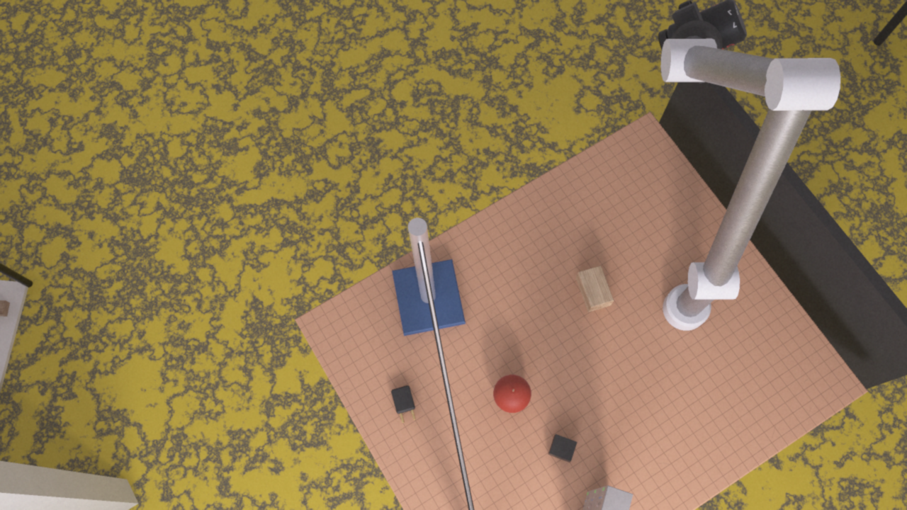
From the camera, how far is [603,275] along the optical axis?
1.403 m

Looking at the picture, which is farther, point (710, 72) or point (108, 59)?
point (108, 59)

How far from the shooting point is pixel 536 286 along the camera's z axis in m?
1.435

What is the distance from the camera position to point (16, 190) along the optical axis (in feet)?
8.120

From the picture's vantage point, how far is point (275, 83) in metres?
2.578

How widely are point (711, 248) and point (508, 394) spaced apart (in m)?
0.389

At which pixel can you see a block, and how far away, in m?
[562, 448], 1.326 m

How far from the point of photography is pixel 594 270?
1406mm

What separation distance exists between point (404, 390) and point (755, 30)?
1.868 meters

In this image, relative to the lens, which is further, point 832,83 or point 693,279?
point 693,279

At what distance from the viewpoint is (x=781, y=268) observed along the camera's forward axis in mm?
1535

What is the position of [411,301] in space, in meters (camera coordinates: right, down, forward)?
(-0.072, 0.079, 1.414)

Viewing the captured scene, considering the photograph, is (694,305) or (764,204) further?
(694,305)

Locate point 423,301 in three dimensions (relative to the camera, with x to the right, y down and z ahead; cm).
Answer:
(-5.1, 7.9, 141.3)

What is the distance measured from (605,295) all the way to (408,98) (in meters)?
1.344

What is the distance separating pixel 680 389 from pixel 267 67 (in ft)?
5.740

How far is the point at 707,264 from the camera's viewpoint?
3.970 feet

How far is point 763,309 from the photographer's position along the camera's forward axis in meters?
1.417
